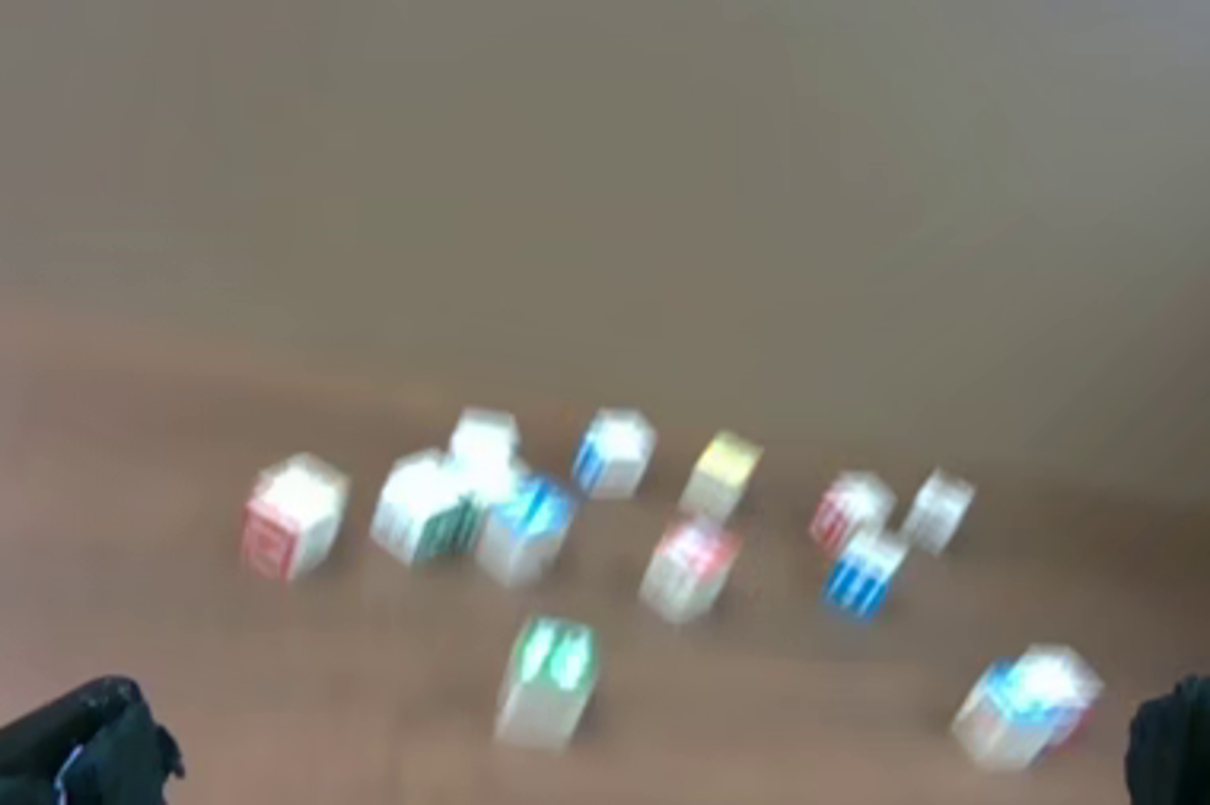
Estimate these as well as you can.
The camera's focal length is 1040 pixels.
Can you estimate how wide the green-faced cube @ 552,666 actually is (cm)? Answer: My estimate is 3.4 cm.
So how far away from us is the green-faced cube @ 552,666 in this picture (cm)? Answer: Its depth is about 40.9 cm.
Sanity check: how long is the green-faced cube @ 552,666 really (cm)? Answer: It's about 5.0 cm long.
Work out how far the blue-lettered cube @ 870,558 is from the green-faced cube @ 552,666. Measure in cm. Answer: Around 22.5 cm, point to point.
